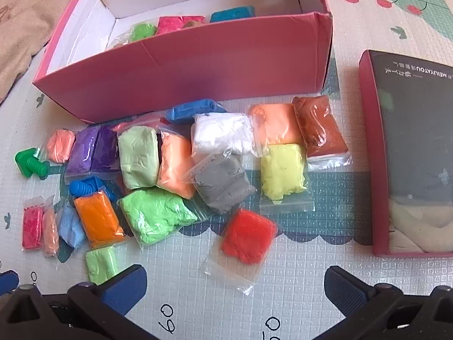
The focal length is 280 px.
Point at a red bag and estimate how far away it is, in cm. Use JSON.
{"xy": [249, 236], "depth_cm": 23.5}
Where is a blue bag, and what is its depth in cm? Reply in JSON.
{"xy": [233, 14], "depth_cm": 25.9}
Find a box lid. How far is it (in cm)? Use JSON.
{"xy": [449, 158], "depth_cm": 19.6}
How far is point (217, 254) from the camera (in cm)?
24.9
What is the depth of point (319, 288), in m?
0.228
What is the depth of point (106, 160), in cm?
27.2
